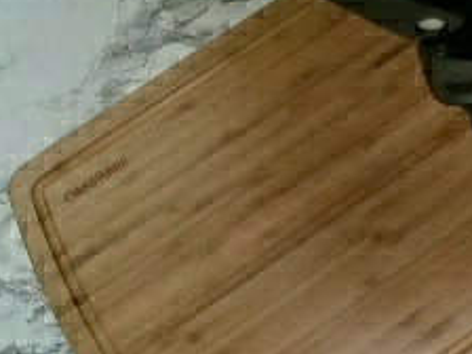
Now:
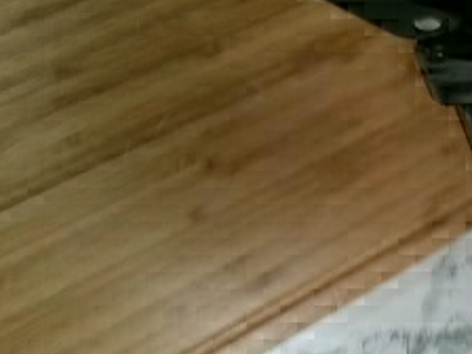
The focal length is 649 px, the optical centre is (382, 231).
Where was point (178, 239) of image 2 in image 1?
[359, 304]
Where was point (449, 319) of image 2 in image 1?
out of view
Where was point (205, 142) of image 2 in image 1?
[371, 218]
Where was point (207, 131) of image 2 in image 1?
[372, 208]
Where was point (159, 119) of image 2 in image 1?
[332, 204]
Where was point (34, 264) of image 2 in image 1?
[250, 338]
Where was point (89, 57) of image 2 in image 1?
[273, 164]
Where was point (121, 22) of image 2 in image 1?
[294, 131]
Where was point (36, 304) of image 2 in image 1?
out of view
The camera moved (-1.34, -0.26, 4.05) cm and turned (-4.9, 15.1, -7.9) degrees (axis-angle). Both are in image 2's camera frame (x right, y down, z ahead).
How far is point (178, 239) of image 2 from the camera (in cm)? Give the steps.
In image 1: (359, 304)
Lens distortion: small
Without the rotation = (359, 304) rotated by (4.9, -15.1, 7.9) degrees = (177, 234)
Parallax in y = 234 - 239 = -5 px, too small to triangulate
Estimated depth ~ 37.3 cm
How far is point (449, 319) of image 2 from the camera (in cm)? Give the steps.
In image 1: out of view, so can't triangulate
Estimated depth ~ 42.3 cm
